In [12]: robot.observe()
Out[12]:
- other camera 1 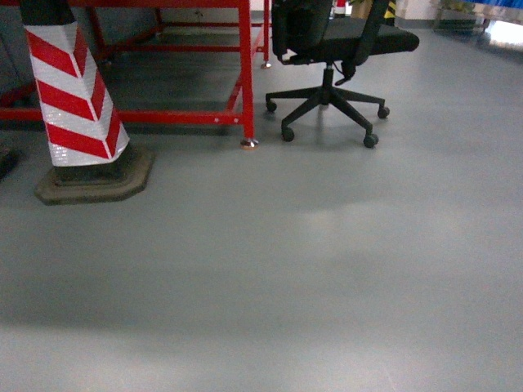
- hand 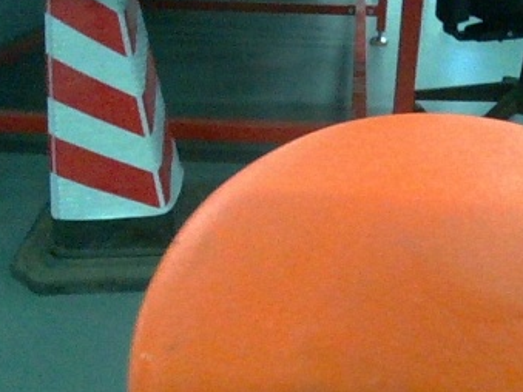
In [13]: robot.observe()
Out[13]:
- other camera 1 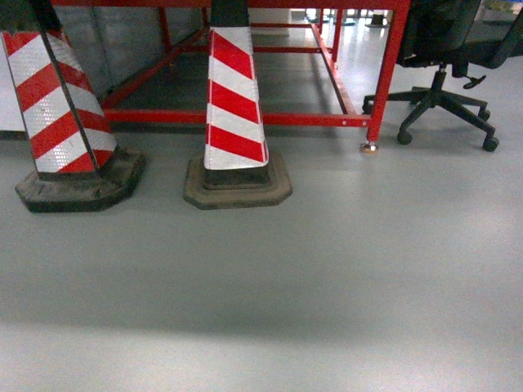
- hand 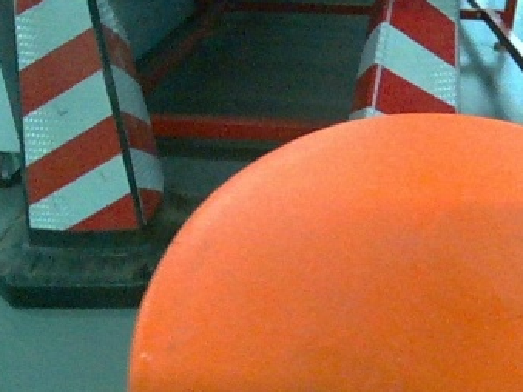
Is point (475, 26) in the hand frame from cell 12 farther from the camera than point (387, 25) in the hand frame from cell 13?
Yes.
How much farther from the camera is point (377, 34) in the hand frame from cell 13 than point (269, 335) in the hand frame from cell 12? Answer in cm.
90.2 centimeters.
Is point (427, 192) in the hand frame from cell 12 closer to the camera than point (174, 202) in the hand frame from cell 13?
Yes.
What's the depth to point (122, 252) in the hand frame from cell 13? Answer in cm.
107.7 centimeters.
